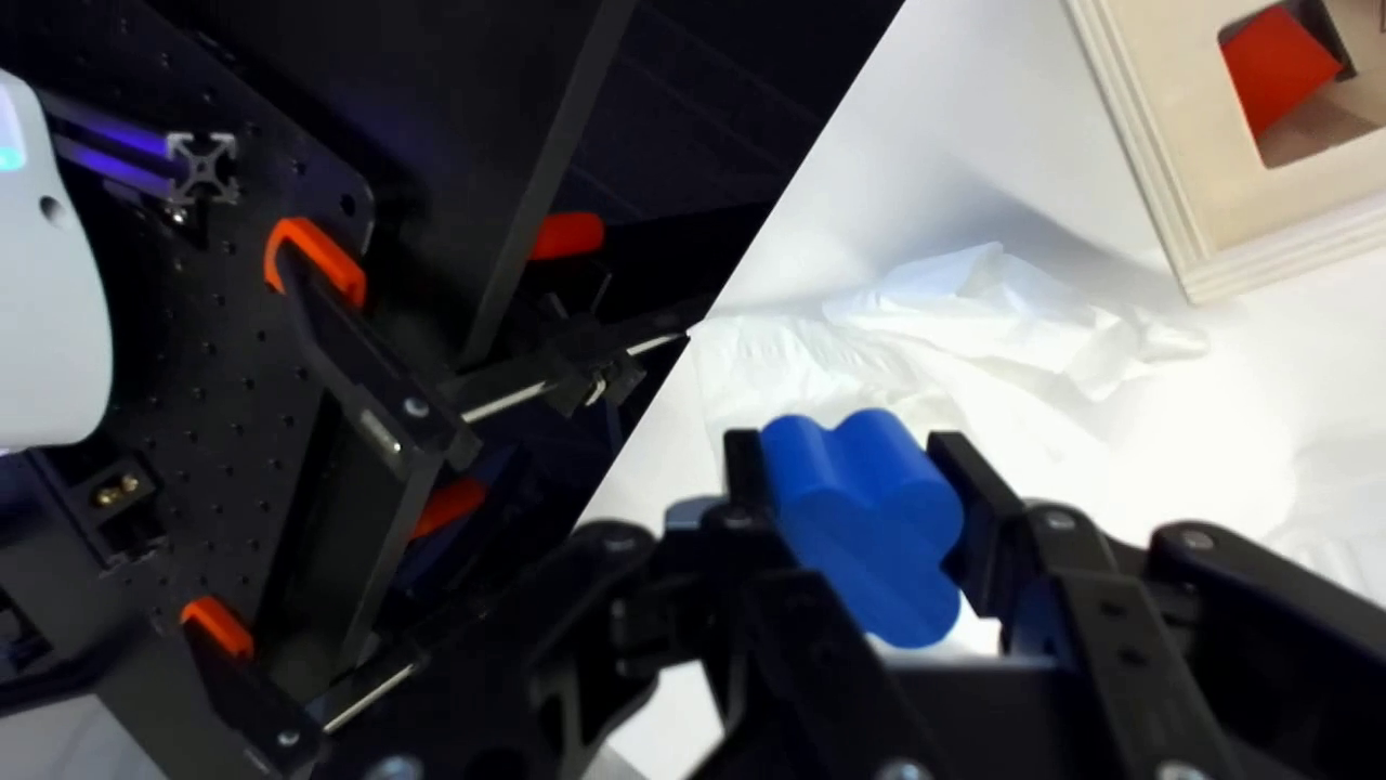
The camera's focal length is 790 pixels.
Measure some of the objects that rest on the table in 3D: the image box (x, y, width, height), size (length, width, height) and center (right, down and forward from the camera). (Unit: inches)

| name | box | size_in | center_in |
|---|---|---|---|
| crumpled white tissue | [823, 243, 385, 158] | [5.3, 1.7, 1.9] | [5.1, -1.3, 12.7] |

